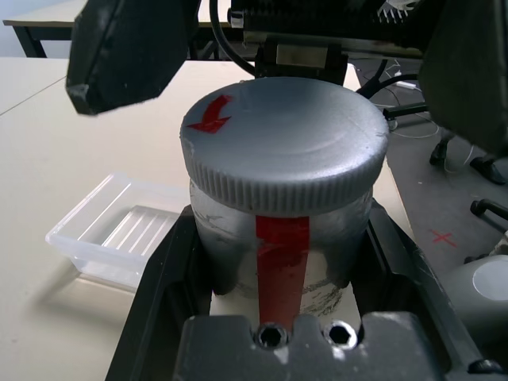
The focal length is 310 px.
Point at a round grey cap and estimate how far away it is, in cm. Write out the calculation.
Pixel: (278, 146)
Edges: (182, 146), (386, 146)
Span in the image = 386 - 182 = 204 px
Physical span ≈ 4.8 cm
Depth = focal length × physical span / span in the image = 310 × 4.8 / 204 = 7.3 cm
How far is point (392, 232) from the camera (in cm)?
9.1
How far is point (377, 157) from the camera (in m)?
0.071
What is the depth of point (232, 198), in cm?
7.0
